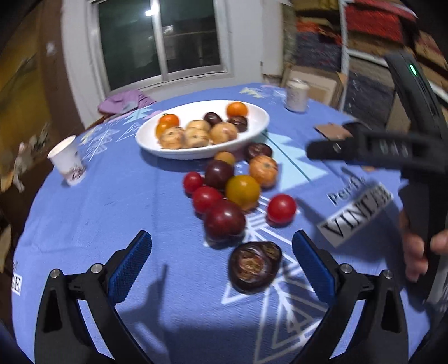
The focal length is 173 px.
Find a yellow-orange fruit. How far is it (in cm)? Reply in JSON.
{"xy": [242, 190], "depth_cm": 17.0}
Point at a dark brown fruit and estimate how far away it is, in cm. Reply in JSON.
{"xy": [254, 267], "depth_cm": 12.1}
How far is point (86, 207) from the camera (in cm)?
20.6
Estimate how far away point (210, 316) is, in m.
0.108
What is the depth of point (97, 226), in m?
0.180
